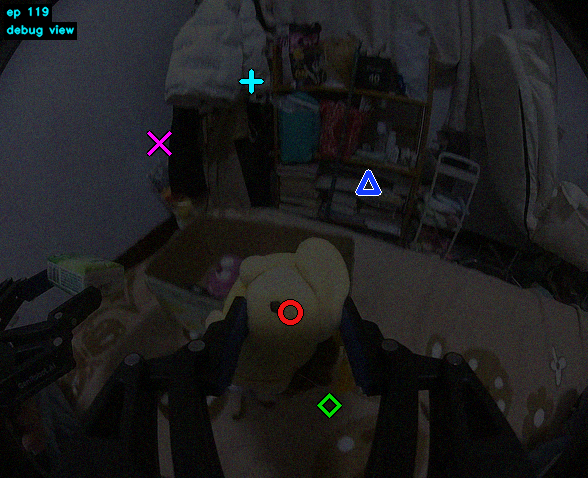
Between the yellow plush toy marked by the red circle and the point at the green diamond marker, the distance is 20.6 centimetres.
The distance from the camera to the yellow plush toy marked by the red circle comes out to 10.6 centimetres.
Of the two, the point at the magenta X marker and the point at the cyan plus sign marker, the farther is the point at the magenta X marker.
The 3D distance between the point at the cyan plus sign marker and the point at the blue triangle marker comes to 70.8 centimetres.
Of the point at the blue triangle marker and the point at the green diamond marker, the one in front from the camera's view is the point at the green diamond marker.
